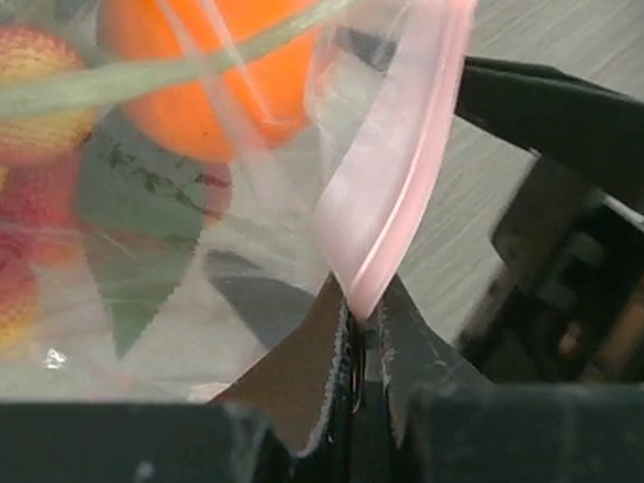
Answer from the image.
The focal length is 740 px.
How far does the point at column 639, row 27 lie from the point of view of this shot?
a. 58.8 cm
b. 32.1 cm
a. 58.8 cm
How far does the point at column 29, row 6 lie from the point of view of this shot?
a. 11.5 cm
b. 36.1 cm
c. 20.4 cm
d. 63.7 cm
c. 20.4 cm
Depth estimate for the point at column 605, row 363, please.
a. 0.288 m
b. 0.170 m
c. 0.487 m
b. 0.170 m
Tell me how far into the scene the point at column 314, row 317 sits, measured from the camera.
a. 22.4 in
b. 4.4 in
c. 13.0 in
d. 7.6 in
b. 4.4 in
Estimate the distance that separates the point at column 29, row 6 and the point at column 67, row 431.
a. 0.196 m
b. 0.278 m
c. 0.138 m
a. 0.196 m
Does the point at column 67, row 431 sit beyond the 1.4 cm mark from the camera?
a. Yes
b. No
a. Yes
